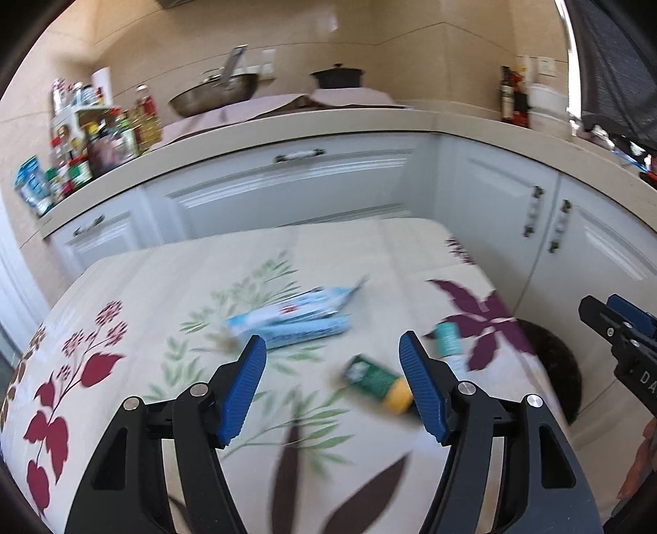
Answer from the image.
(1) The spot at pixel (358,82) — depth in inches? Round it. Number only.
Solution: 27
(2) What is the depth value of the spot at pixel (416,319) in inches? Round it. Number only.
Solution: 9
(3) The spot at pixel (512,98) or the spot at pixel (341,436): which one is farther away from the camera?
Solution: spot at pixel (512,98)
